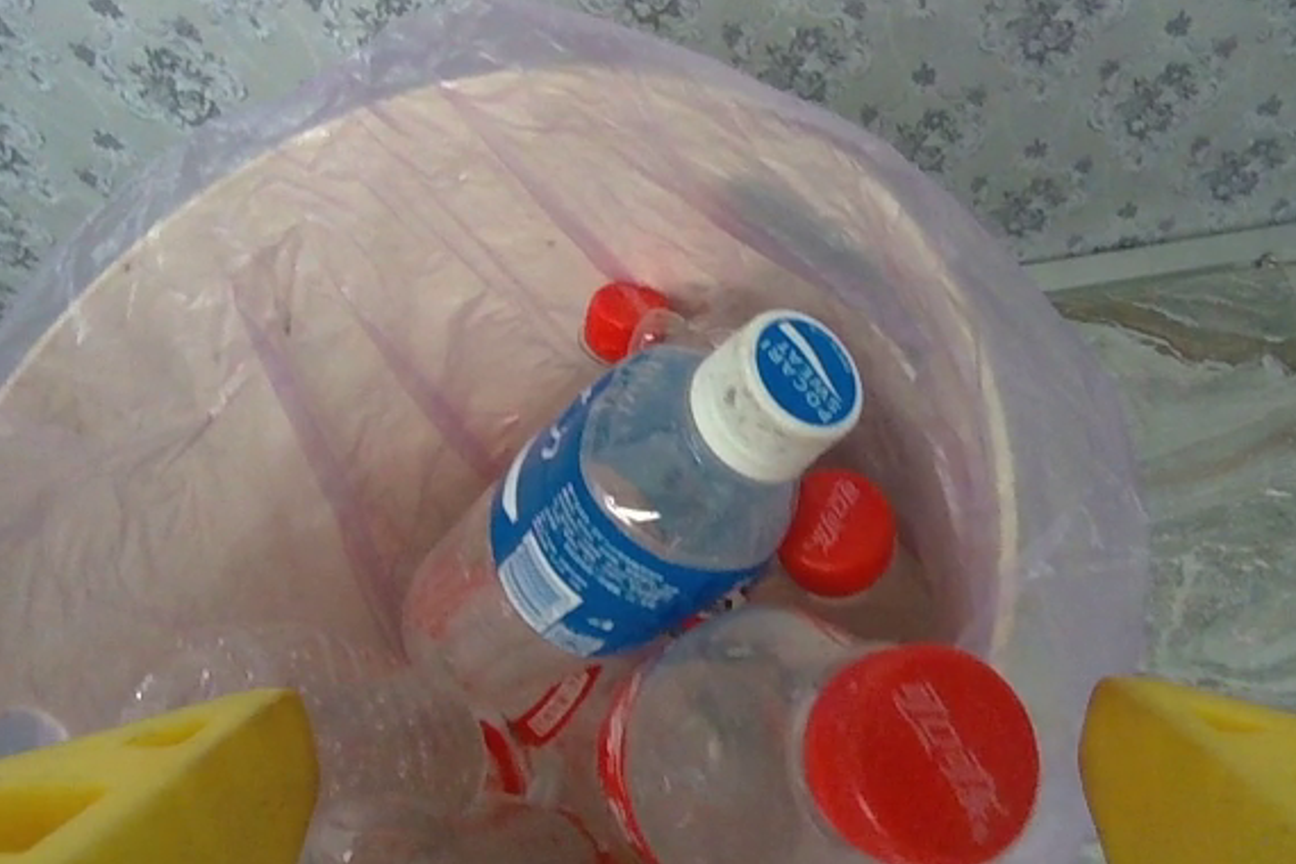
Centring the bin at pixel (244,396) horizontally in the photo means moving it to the right.
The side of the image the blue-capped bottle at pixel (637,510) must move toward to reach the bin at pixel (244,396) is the left.
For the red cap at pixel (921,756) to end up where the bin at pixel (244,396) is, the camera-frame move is 0.182m to the left, 0.050m up and 0.172m forward.
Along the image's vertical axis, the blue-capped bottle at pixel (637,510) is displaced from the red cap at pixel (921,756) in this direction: up.
